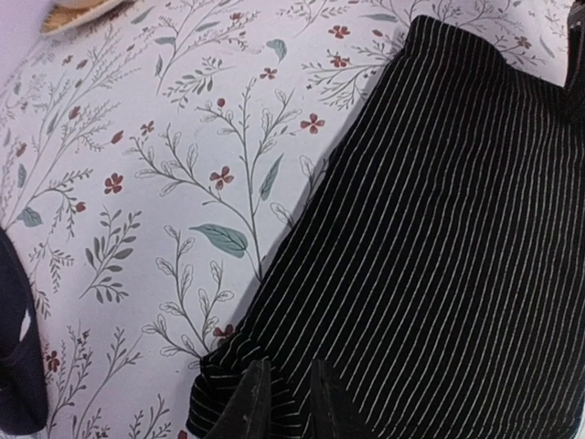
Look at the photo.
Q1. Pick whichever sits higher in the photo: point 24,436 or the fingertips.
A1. The fingertips

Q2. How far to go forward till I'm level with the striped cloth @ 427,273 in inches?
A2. ~1.9 inches

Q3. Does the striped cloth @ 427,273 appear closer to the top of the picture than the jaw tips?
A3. Yes

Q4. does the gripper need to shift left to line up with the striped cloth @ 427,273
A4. No

